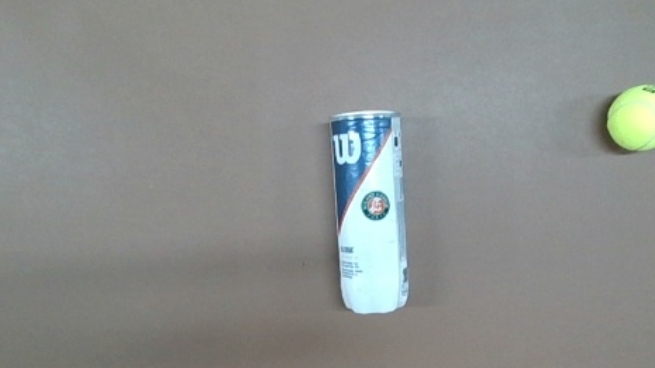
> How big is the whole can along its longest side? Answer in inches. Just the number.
8.2
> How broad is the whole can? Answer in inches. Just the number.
2.8
